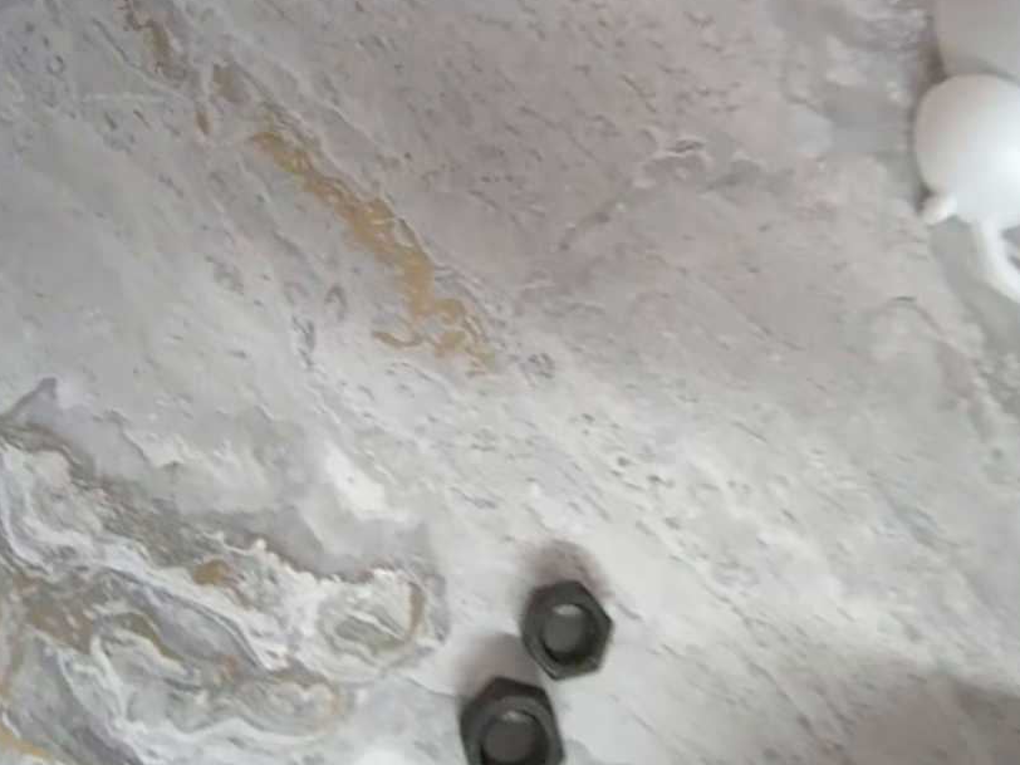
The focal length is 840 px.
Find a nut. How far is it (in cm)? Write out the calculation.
Location: (510, 720)
Endpoints: (465, 748), (557, 730)
Apparent size = √((557 − 465)² + (748 − 730)²) = 94 px
Physical size ≈ 2.0 cm
Distance from the camera = focal length × physical size ÷ apparent size = 840 × 2.0 ÷ 94 = 17.9 cm
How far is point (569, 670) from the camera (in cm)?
17.8
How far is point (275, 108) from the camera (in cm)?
18.6
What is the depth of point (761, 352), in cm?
19.4
